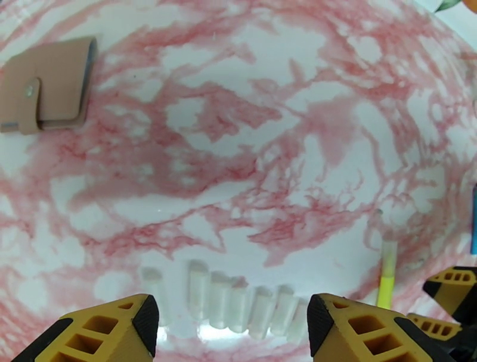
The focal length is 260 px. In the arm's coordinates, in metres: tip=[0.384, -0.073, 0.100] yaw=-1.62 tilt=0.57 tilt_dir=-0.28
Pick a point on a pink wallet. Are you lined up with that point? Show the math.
Pink wallet: at (47, 86)
Spot straight below the gripper: (216, 258)
Gap right in the image ≈ -0.144 m
Gap up in the image ≈ 0.129 m
Image right, in the arm's axes = (cos(yaw), sin(yaw)) = (cos(-1.62), sin(-1.62)) = (-0.049, -0.999)
Image up, in the arm's axes = (-sin(yaw), cos(yaw)) = (0.999, -0.049)
Move = gap right * image right + gap up * image up = -0.144 * (-0.049, -0.999) + 0.129 * (0.999, -0.049) = (0.136, 0.138) m
Goal = tip + move = (0.384, -0.073) + (0.136, 0.138) = (0.520, 0.065) m
Length of the move = sqrt(0.136^2 + 0.138^2) = 0.194 m
Lined up (within 0.02 m)? 0.194 >= 0.02, so no
